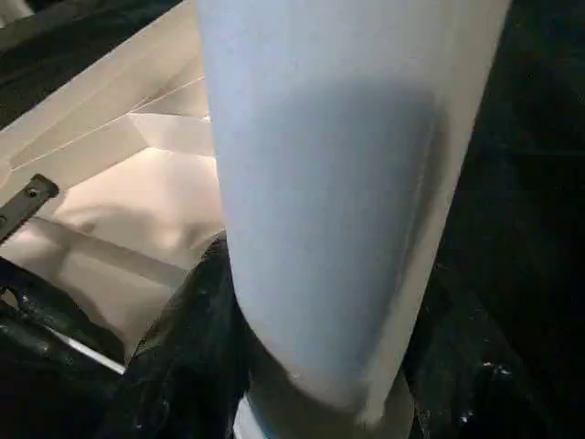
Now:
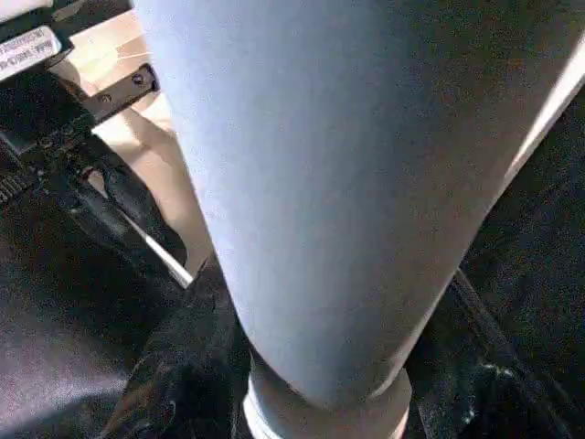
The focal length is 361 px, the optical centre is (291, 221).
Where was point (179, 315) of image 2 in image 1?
on the gripper
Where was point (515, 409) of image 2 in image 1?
on the gripper
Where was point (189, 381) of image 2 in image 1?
on the gripper
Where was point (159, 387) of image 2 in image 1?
on the gripper
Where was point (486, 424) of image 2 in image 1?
on the gripper
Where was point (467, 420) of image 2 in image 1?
on the gripper
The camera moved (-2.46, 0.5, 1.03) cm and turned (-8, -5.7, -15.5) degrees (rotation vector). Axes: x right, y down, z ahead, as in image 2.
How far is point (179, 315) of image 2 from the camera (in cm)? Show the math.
In image 1: it moves with the camera, so can't triangulate
Depth: about 7.2 cm
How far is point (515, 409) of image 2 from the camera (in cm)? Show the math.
In image 1: it moves with the camera, so can't triangulate
Depth: about 5.9 cm
